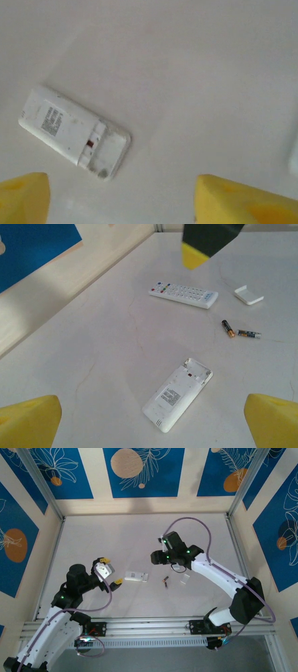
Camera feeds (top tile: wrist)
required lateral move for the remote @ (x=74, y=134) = left
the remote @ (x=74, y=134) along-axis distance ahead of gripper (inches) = 6
